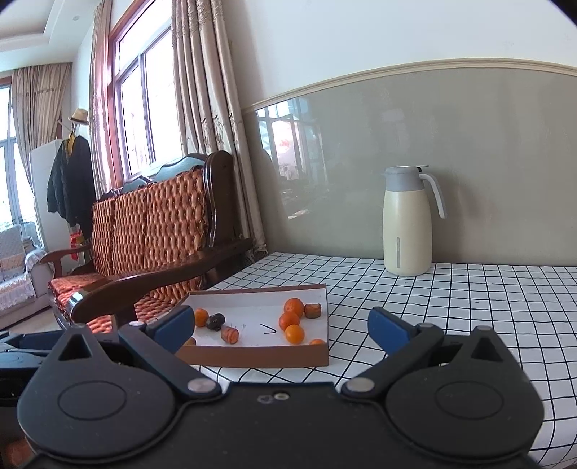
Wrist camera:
Input: From where this photo was taken, how far away is the point at (88,173) (inches)?
Output: 71.2
Input: Which object lies further away from the lens, the point at (498,261) or the point at (127,56)?
Output: point at (127,56)
Input: farther from camera: the point at (209,119) or the point at (160,147)?
Output: point at (160,147)
Input: Is the point at (83,318) nearer the camera than the point at (207,261) is?
Output: yep
Input: How far is the point at (83,318) located from the point at (160,147) (inches)?
Output: 50.9
